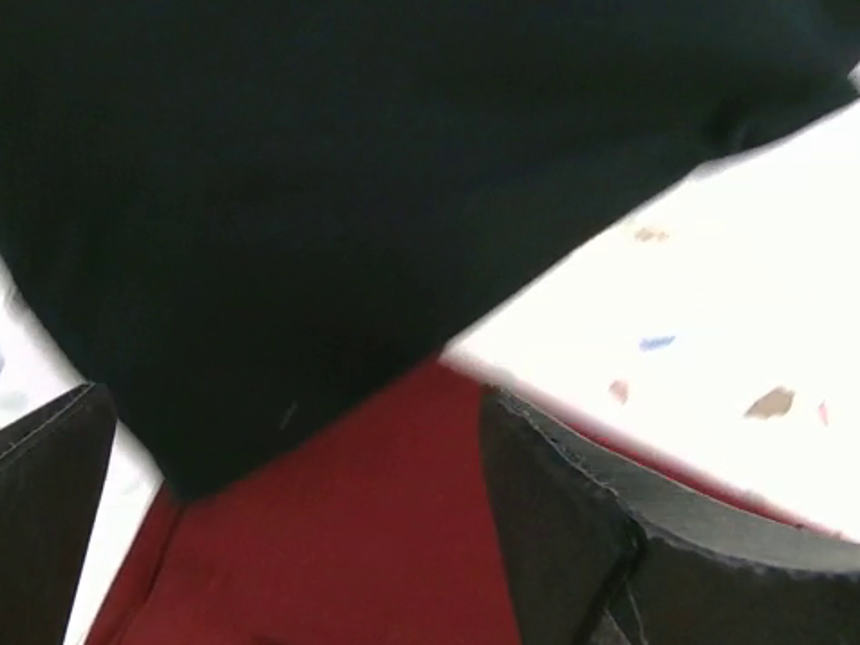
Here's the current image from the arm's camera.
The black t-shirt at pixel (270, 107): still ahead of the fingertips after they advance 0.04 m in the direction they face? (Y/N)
Y
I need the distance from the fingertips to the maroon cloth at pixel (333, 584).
0.107 m
